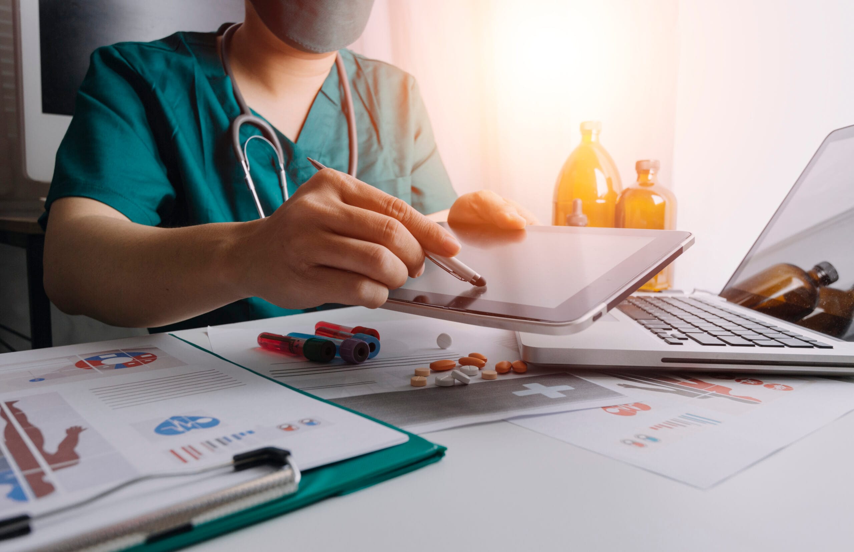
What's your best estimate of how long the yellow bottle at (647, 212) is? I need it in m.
0.139

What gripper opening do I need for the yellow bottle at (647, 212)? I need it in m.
0.064

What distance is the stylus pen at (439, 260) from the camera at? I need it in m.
0.370

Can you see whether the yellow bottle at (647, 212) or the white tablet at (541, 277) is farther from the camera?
yellow bottle

